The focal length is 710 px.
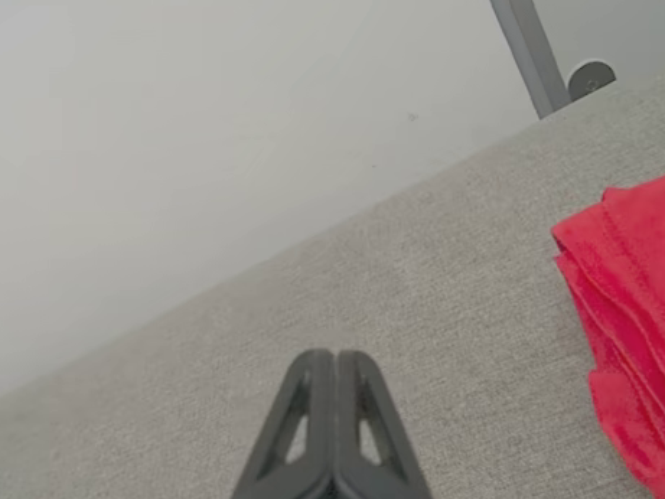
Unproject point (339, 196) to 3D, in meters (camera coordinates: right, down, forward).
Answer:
(0.007, -0.050, 0.680)

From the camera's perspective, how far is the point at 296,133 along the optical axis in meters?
0.647

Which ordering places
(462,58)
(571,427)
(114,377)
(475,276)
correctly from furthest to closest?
1. (462,58)
2. (114,377)
3. (475,276)
4. (571,427)

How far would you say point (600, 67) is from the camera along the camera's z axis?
2.312ft

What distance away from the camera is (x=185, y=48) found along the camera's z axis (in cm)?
60.4

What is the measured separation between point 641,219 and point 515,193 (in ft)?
0.419

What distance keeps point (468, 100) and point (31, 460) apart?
45.3cm

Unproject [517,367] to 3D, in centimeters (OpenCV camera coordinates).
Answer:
(6.8, 4.4, 26.4)

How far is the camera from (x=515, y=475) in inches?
9.06

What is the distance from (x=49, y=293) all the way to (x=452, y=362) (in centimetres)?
51.7

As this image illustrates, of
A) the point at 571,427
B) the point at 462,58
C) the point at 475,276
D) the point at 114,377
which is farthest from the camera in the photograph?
the point at 462,58

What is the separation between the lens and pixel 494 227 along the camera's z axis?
0.342m

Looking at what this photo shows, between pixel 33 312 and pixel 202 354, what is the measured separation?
36.7 cm

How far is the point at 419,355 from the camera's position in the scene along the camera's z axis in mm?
296

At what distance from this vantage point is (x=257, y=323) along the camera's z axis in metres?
0.383

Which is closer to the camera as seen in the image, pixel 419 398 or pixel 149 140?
pixel 419 398

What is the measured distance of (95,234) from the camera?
0.680 meters

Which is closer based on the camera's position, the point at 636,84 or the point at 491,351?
the point at 491,351

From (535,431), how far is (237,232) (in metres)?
0.490

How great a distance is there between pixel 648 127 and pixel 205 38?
383mm

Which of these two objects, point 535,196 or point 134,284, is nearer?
point 535,196

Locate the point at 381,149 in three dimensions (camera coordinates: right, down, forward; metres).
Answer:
(0.046, -0.092, 0.657)

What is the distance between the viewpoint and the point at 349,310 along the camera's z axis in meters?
0.348
